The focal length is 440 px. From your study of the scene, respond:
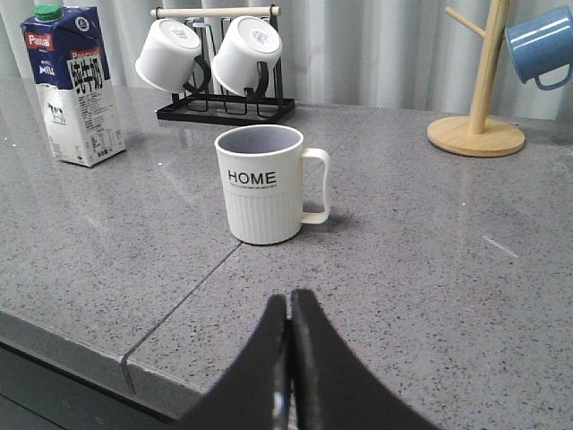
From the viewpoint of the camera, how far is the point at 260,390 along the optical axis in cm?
7.1

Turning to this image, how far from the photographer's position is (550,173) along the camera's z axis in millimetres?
530

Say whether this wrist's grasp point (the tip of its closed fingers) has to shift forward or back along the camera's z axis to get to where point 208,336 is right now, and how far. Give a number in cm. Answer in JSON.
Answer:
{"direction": "forward", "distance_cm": 21.1}

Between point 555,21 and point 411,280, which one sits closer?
point 411,280

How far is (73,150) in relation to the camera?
619 mm

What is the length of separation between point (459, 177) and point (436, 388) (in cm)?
31.6

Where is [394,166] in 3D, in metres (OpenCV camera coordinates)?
(0.143, -0.050, 0.573)

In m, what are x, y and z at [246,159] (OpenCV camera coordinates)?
(-0.032, -0.039, 0.379)

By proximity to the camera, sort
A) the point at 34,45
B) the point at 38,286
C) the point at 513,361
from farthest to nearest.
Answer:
the point at 34,45 > the point at 38,286 > the point at 513,361

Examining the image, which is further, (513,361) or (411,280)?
(411,280)

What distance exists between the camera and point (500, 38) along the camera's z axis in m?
0.554

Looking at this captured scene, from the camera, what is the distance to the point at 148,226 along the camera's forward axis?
472mm

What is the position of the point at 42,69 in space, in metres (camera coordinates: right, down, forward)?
(-0.313, -0.175, 0.577)

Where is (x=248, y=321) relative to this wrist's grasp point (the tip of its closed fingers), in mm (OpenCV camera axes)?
(-30, 58, 223)

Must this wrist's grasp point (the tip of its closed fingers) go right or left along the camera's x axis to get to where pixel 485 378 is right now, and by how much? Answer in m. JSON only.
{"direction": "right", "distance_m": 0.126}

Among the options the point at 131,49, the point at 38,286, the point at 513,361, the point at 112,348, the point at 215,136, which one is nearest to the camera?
the point at 513,361

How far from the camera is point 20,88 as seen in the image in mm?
1082

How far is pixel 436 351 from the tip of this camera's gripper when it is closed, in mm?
224

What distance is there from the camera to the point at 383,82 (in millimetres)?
801

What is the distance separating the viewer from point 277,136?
439 mm

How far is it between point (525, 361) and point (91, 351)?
301mm

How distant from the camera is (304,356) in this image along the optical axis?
8.5cm

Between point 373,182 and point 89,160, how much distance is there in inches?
15.35

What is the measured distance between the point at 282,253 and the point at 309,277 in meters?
0.043

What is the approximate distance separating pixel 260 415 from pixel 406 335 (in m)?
0.277

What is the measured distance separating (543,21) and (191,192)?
463 mm
